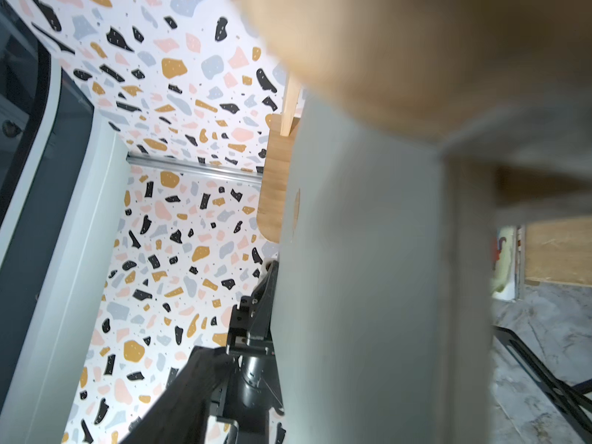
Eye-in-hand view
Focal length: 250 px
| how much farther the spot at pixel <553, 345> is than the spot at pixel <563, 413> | 4 inches |
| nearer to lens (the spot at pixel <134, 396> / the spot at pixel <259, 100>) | the spot at pixel <259, 100> |
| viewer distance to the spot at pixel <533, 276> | 10 inches |
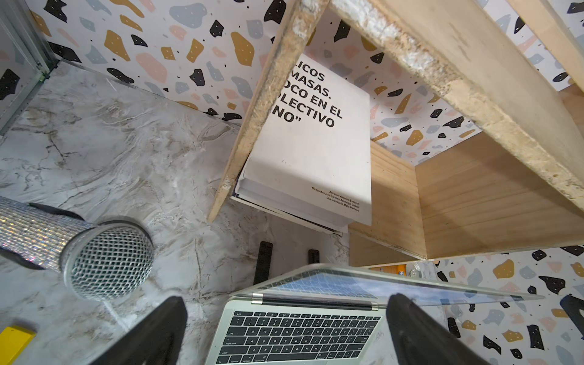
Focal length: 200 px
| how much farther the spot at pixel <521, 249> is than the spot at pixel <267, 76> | 5 inches |
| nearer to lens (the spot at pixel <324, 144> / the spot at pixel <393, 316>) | the spot at pixel <393, 316> |
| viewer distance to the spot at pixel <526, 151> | 6 inches |
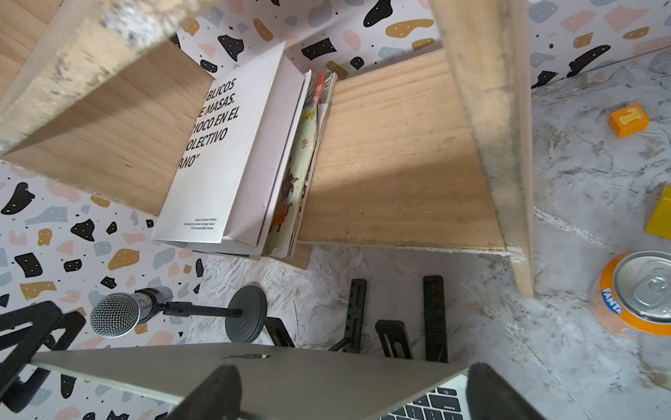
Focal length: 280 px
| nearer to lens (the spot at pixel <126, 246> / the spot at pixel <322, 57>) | the spot at pixel <322, 57> |
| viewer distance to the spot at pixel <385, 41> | 17 inches |
